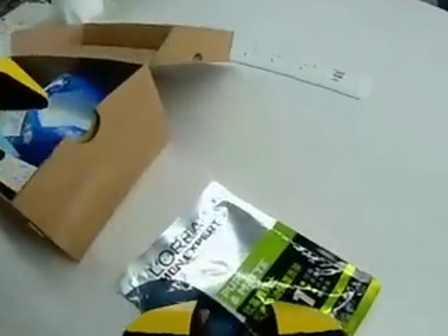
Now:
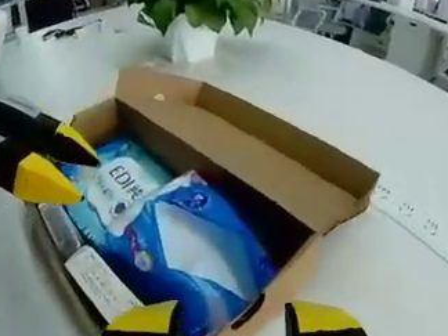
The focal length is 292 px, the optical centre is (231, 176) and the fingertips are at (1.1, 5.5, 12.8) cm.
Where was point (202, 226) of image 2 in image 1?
[66, 98]
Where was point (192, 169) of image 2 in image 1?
[68, 75]
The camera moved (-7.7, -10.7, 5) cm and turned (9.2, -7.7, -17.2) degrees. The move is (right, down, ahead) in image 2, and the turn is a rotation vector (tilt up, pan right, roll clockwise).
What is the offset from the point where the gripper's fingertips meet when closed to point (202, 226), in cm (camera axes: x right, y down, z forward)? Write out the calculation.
Same point in image 1: (66, 98)
Lens distortion: too large to triangulate
Depth: about 21.1 cm
Right of the camera = (x - centre x) * depth / focal length = (202 - 231) * 21.1 / 292 = -2.1 cm
Down from the camera = (y - centre y) * depth / focal length = (226 - 176) * 21.1 / 292 = 3.6 cm
From the fingertips = (right, down, depth) - fingertips = (-2.1, 3.6, 21.1) - (1.1, 5.5, 12.8) = (-3.2, -1.9, 8.3) cm
Between the fingers? no
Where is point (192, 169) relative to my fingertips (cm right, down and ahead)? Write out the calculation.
Same point in image 1: (68, 75)
Lens distortion: too large to triangulate
Depth: about 27.4 cm
Right of the camera = (x - centre x) * depth / focal length = (192 - 231) * 27.4 / 292 = -3.7 cm
Down from the camera = (y - centre y) * depth / focal length = (169 - 176) * 27.4 / 292 = -0.7 cm
From the fingertips = (right, down, depth) - fingertips = (-3.7, -0.7, 27.4) - (1.1, 5.5, 12.8) = (-4.8, -6.2, 14.6) cm
Between the fingers? no
